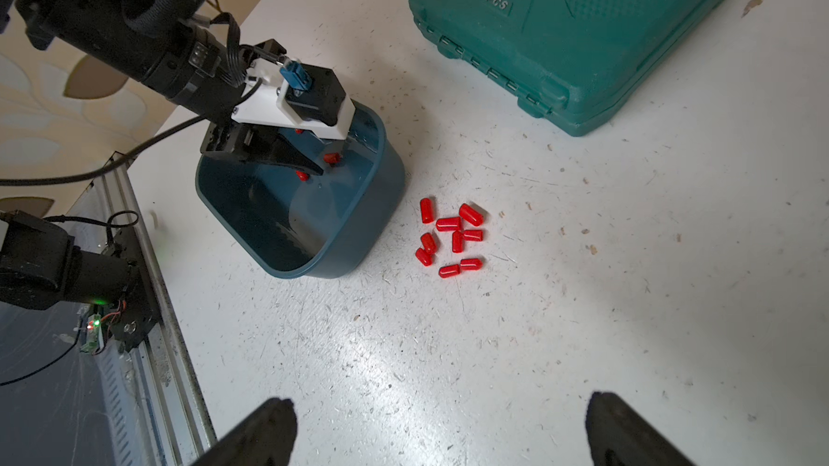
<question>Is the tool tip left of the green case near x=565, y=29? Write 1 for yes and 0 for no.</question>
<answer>1</answer>
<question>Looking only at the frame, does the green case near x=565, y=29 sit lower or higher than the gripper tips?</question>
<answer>Higher</answer>
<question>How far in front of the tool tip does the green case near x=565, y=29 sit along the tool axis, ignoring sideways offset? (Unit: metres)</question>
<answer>About 0.222 metres</answer>
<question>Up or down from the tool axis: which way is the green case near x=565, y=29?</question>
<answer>Up</answer>
